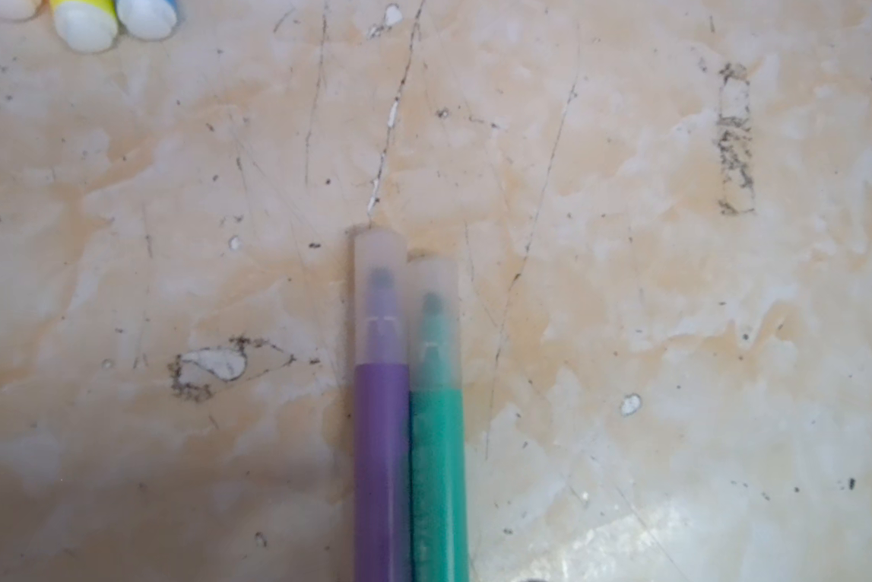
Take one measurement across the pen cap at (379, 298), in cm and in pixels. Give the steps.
Physical size ≈ 3.9 cm
Opposite edges: (379, 229), (380, 363)
Apparent size = sqrt((380 - 379)^2 + (363 - 229)^2) = 134 px
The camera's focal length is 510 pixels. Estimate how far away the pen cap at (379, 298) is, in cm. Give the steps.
Distance = focal length * physical size / apparent size = 510 * 3.9 / 134 = 14.8 cm
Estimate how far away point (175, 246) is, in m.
0.15
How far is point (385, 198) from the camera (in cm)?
15.9
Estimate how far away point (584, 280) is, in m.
0.17
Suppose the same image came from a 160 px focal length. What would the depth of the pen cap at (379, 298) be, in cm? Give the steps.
Distance = focal length * physical size / apparent size = 160 * 3.9 / 134 = 4.7 cm
